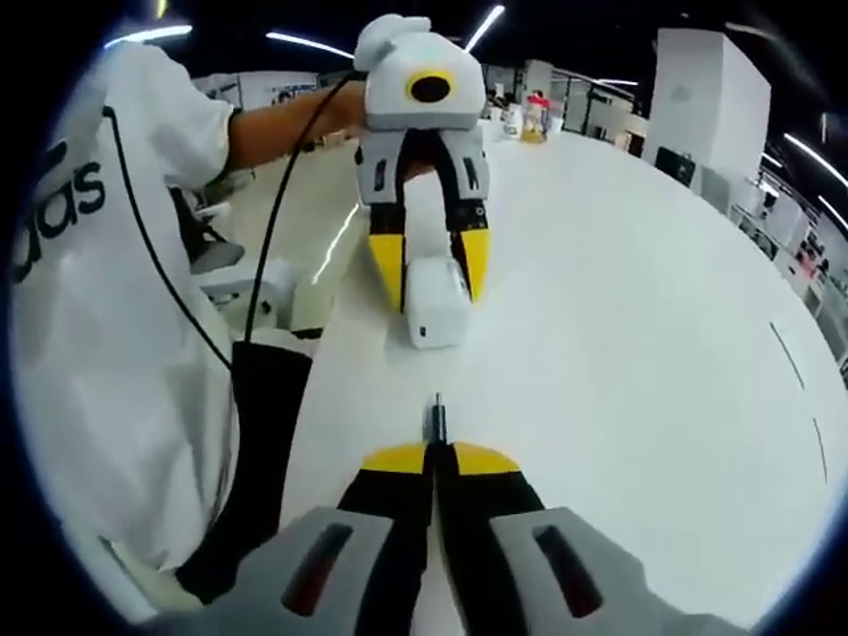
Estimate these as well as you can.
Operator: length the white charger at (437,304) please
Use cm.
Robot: Approximately 5.4 cm.
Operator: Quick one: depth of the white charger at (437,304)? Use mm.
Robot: I'd estimate 147 mm.
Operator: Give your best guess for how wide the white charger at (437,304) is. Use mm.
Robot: About 35 mm.
